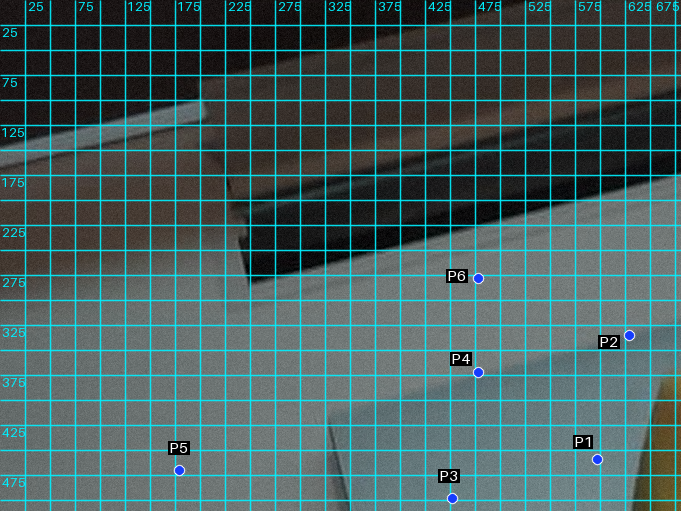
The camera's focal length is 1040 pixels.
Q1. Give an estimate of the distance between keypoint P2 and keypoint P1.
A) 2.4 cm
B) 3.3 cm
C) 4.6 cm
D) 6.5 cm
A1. D)

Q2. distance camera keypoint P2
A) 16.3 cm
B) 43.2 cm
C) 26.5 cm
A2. B)

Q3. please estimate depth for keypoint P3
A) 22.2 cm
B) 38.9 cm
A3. B)

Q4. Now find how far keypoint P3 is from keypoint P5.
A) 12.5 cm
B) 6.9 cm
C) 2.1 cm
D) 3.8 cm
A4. A)

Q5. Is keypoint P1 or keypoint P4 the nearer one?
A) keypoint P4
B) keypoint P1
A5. B)

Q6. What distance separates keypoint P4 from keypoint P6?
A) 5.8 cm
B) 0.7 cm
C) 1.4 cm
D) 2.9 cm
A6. A)

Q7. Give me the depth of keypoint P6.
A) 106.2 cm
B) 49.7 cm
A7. B)

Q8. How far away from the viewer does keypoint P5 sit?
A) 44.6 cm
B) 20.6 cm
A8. A)

